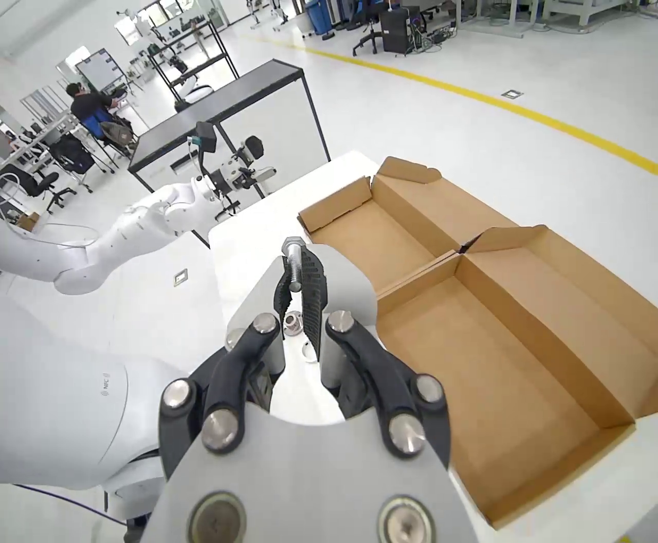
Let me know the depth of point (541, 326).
334 mm.
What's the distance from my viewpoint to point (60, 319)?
2034 mm.
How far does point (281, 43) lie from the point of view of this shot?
4323 mm.
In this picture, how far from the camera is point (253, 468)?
52 mm.
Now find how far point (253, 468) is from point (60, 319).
2957 mm.
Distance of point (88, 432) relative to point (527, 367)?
672 mm.
